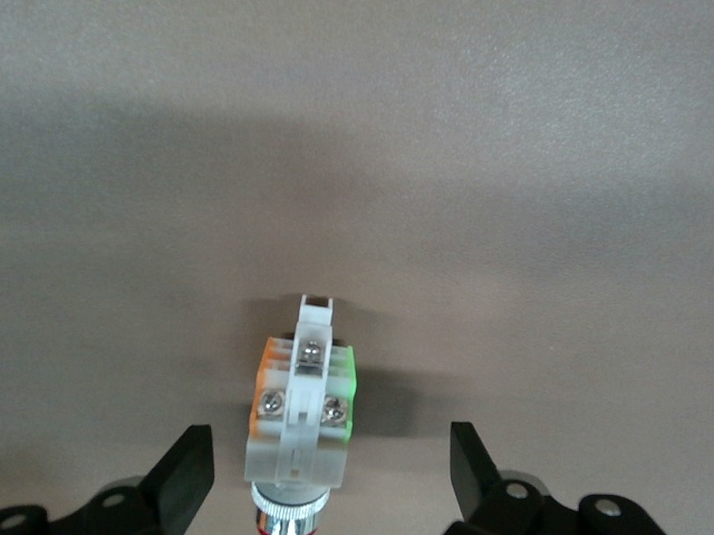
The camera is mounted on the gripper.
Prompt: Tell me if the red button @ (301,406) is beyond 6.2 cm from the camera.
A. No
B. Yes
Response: B

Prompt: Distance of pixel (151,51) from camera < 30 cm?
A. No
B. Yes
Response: B

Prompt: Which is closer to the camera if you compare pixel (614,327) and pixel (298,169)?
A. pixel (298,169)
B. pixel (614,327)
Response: A

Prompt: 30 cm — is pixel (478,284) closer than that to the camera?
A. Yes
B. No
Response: A

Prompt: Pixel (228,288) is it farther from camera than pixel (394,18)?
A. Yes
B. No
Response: A

